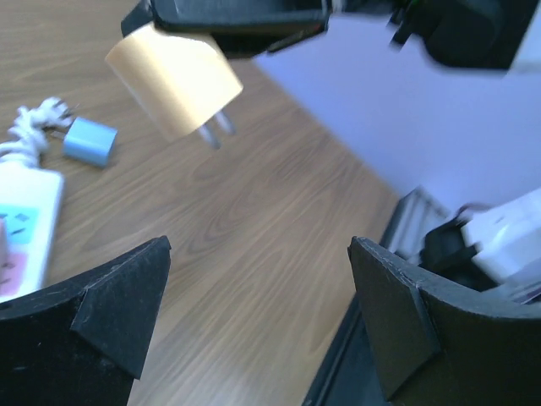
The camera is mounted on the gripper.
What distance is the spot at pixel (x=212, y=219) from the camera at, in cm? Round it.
40 centimetres
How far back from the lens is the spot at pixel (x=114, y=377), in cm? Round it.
10 centimetres
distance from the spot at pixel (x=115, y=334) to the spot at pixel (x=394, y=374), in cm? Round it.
9 centimetres
